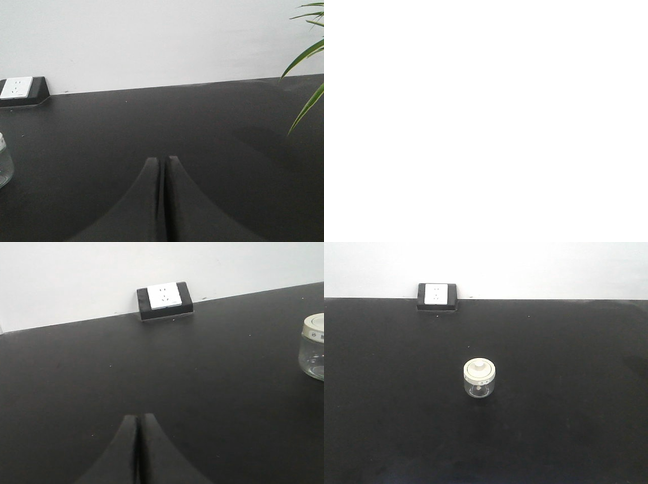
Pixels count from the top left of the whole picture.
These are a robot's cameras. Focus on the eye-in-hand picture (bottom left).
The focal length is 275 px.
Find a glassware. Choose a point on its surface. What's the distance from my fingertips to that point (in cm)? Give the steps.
Where the fingertips would meet: at (139, 431), depth ~ 12.0 cm
Glassware: at (314, 348), depth ~ 38.0 cm
Ahead = object depth - fingertip depth = 38.0 - 12.0 = 26.0 cm
Right of the fingertips ~ 23.8 cm
Down from the fingertips ~ -5.0 cm
Distance = sqrt(ahead**2 + right**2 + down**2) = sqrt(26.0**2 + 23.8**2 + (-5.0)**2) = 35.6 cm
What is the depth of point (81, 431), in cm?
37.0
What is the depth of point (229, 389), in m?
0.410
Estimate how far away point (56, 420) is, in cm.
40.1
